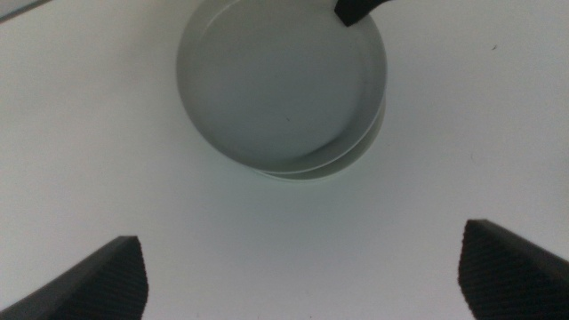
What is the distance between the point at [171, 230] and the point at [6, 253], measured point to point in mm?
about 136 millimetres
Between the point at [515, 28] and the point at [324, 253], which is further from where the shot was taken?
the point at [515, 28]
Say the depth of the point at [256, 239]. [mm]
about 374 millimetres
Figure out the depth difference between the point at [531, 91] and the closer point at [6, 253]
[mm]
about 108 millimetres
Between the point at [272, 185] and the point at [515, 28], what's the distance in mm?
about 341 millimetres
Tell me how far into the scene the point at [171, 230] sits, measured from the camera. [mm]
about 366 millimetres
